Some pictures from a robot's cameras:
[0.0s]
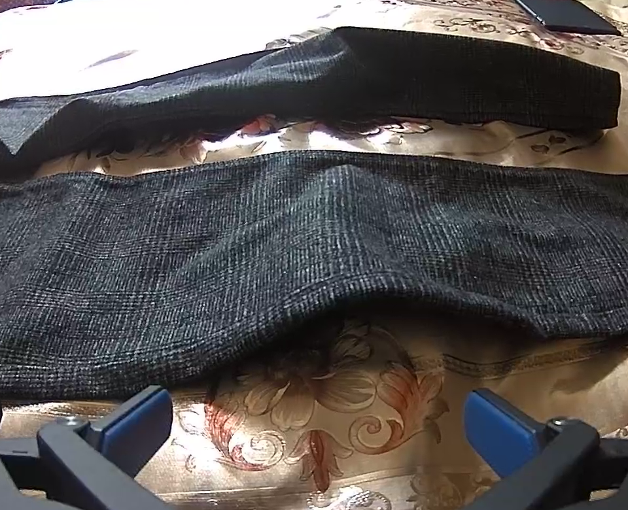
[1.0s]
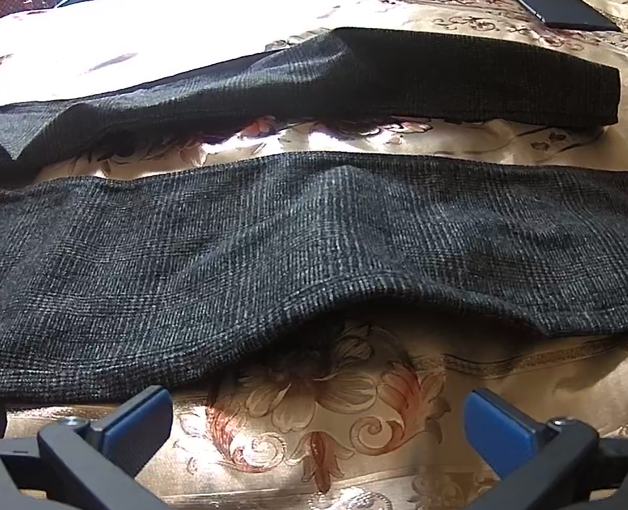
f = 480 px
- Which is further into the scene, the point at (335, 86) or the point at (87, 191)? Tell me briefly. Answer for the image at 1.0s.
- The point at (335, 86), I'd say.
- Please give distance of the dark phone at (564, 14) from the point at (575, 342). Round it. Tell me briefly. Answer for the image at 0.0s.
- ~85 centimeters
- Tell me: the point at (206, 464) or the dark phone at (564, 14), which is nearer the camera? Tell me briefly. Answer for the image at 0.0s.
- Closer: the point at (206, 464)
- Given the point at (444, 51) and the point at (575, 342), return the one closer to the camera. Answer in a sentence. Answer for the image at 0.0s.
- The point at (575, 342) sits closer.
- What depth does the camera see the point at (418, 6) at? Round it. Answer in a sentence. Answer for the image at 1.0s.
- It's 66 centimeters away.
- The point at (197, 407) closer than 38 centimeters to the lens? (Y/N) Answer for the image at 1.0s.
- Y
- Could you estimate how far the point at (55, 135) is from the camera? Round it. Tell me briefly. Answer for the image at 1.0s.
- Maybe 34 centimeters.
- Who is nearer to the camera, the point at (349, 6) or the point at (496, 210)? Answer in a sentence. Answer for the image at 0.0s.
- The point at (496, 210) is nearer.
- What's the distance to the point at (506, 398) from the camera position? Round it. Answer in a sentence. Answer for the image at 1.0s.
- I'd say 19 centimeters.
